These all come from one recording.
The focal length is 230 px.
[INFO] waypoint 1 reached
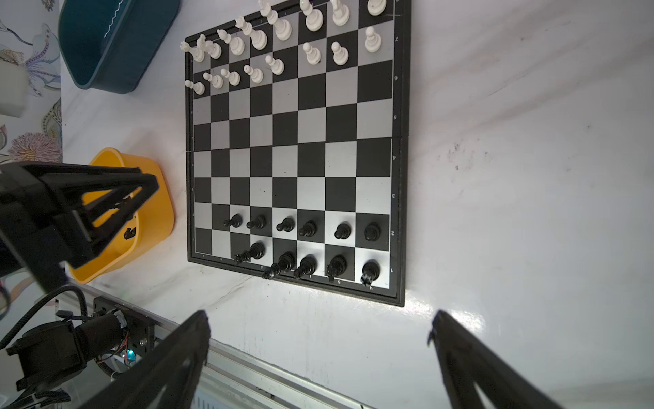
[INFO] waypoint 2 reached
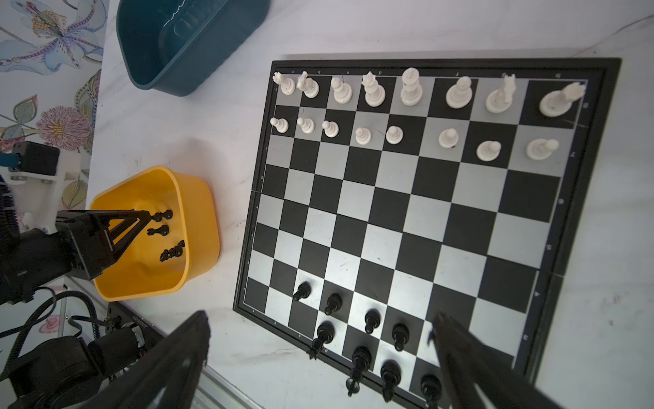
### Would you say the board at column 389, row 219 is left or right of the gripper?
right

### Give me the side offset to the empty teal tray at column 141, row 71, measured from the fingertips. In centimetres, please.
27.2 left

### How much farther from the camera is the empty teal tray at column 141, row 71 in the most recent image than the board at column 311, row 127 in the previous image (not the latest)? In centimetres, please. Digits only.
9.4

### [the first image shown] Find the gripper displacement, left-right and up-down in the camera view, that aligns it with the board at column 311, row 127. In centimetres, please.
0.6 left, then 3.2 up

